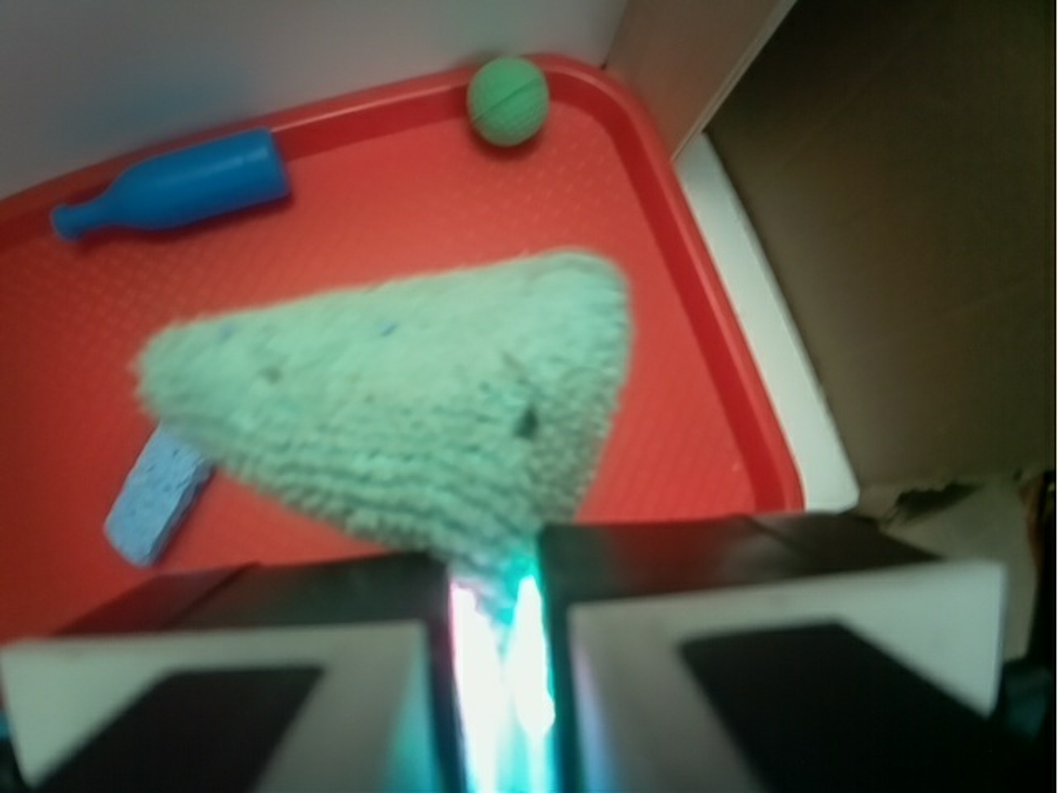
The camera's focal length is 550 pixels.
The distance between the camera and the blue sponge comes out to twenty-four centimetres.
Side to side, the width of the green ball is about four centimetres.
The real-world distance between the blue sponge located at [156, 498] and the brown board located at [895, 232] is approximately thirty-six centimetres.
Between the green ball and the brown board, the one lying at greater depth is the green ball.
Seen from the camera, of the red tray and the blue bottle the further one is the red tray.
